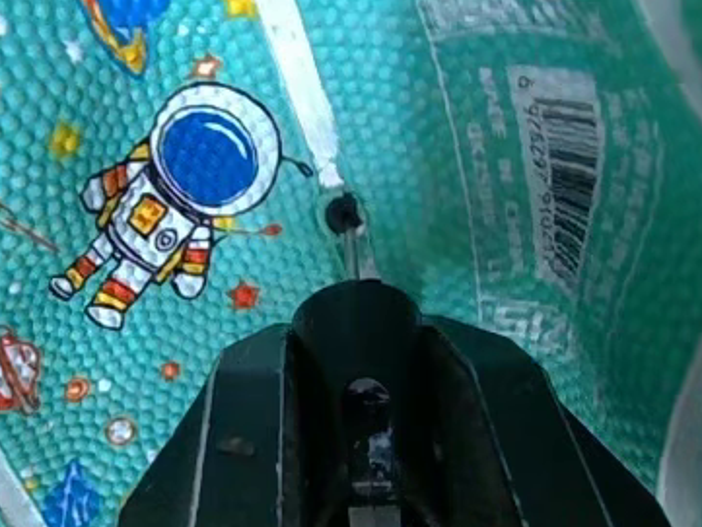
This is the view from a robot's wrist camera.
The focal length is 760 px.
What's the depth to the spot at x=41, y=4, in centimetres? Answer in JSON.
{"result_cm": 8.7}

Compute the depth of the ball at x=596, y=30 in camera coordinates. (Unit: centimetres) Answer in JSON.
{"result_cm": 8.3}

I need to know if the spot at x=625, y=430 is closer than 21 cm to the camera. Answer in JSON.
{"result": true}

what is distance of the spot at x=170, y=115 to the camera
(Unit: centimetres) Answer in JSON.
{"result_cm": 10.3}

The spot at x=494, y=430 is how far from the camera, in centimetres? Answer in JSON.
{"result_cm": 7.0}

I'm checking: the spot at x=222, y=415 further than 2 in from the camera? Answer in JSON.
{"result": true}

